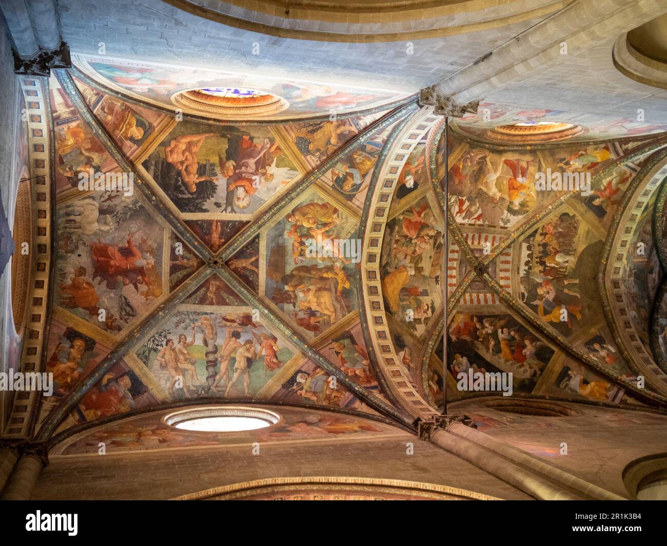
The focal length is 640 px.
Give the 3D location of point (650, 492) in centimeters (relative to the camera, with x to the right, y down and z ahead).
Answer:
(438, 303, 884)

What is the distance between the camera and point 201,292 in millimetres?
12211

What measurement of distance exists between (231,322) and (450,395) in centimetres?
472

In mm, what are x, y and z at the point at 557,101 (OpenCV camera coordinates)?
(3079, -2352, 8789)

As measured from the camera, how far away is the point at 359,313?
42.0 ft

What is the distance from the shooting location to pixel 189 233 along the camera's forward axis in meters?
12.0

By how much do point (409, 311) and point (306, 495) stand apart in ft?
18.8

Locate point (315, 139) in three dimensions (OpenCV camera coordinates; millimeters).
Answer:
(-326, -2389, 11430)

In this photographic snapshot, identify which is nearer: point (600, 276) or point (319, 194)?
point (319, 194)

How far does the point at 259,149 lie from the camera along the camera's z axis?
38.0 ft

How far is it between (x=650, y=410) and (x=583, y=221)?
4147mm

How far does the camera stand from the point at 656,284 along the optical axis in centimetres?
1487

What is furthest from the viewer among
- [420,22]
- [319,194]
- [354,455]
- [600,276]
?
[600,276]

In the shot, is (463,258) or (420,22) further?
(463,258)

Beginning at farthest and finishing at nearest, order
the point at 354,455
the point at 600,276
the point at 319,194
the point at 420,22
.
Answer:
the point at 600,276 → the point at 319,194 → the point at 354,455 → the point at 420,22

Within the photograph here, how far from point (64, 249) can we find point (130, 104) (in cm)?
293

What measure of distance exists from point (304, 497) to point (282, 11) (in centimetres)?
587

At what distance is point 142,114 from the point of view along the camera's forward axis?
10.5 meters

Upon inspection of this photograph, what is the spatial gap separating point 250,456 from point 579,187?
8.81 meters

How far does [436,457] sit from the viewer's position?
30.8 feet

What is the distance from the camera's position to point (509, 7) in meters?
7.00

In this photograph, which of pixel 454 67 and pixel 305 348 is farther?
pixel 305 348

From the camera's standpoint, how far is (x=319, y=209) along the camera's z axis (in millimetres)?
12359
